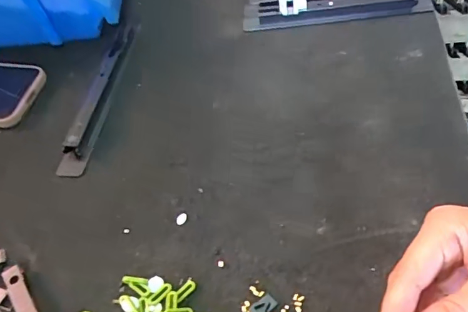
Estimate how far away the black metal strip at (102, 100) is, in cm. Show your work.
Endpoints: (126, 24), (65, 177)
Actual size ≈ 16.6 cm
Size in the image = sqrt((126 - 65)^2 + (177 - 24)^2) = 165 px
Focal length ≈ 420 px
Depth = focal length * actual size / size in the image = 420 * 16.6 / 165 = 42.3 cm
